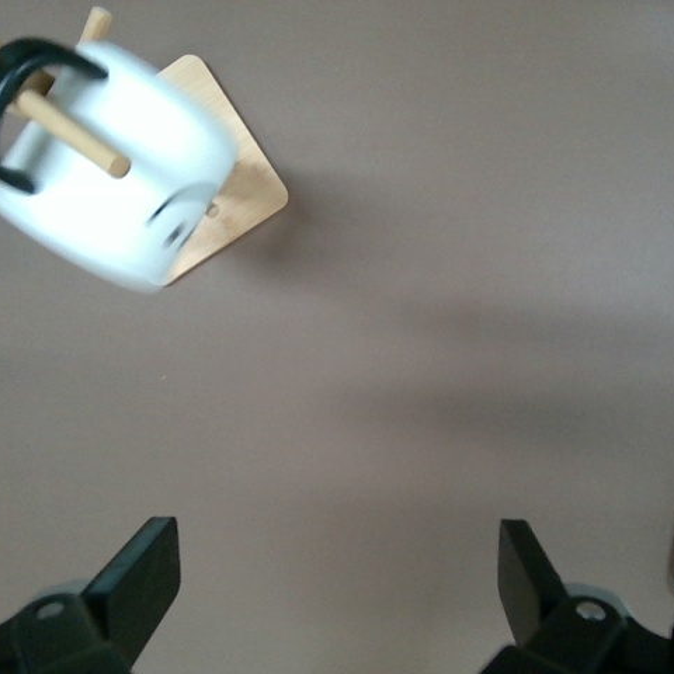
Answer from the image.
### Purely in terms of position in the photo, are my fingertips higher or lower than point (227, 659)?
Higher.

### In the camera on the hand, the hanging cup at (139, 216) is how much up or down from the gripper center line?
0.111 m up.

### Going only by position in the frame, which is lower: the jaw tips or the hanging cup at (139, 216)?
The jaw tips.

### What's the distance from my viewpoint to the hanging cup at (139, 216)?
0.241 m.

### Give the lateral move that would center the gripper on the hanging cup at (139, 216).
0.094 m to the left.

